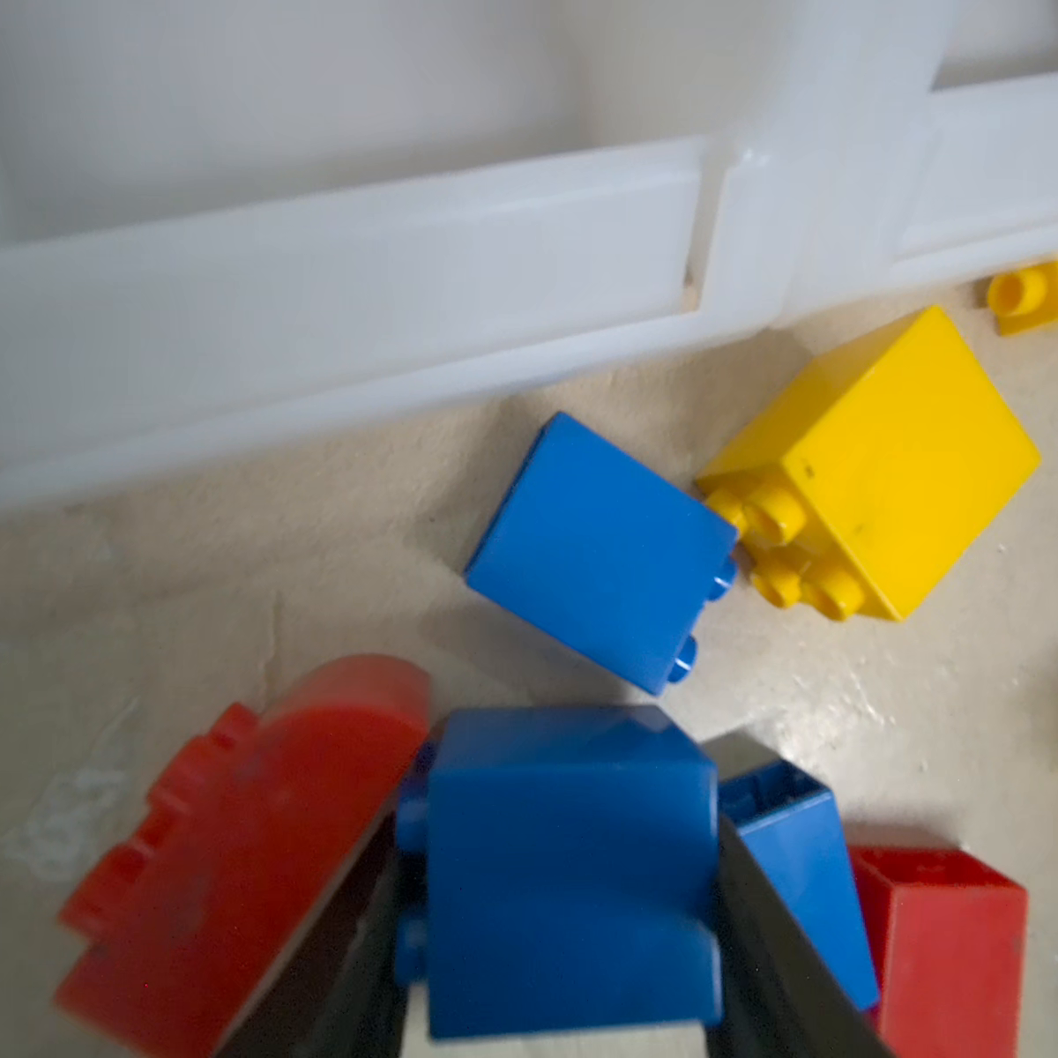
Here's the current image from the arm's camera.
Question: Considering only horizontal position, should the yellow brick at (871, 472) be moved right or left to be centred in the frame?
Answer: left

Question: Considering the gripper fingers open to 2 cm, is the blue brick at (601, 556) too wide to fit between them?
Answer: yes

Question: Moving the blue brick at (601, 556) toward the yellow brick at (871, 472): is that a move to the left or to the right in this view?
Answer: right

